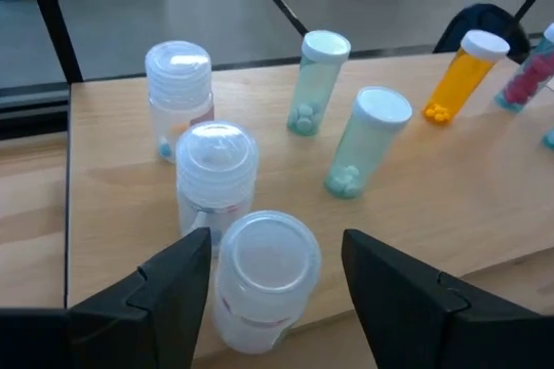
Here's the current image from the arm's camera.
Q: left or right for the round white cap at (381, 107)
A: right
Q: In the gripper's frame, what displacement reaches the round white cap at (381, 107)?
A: right: 50 mm, up: 38 mm and forward: 62 mm
